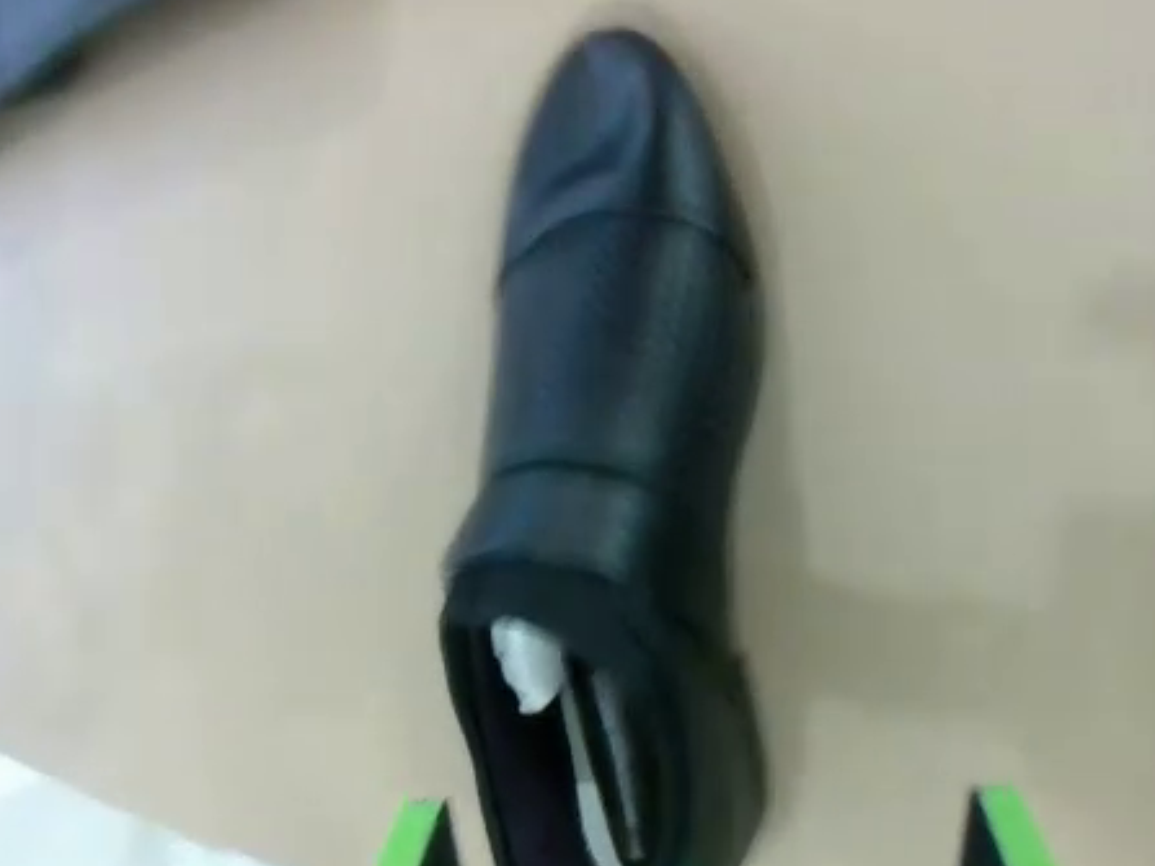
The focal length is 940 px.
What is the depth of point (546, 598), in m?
0.222
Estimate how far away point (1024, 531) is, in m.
0.266
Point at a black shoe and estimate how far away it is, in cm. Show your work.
Pixel: (598, 352)
Edge pixels: (475, 503), (729, 502)
Size in pixels = √((729 - 475)² + (503 - 502)²) = 254 px
True size ≈ 6.9 cm
Distance from the camera = focal length · true size / size in pixels = 940 · 6.9 / 254 = 25.5 cm
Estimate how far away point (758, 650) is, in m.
0.305
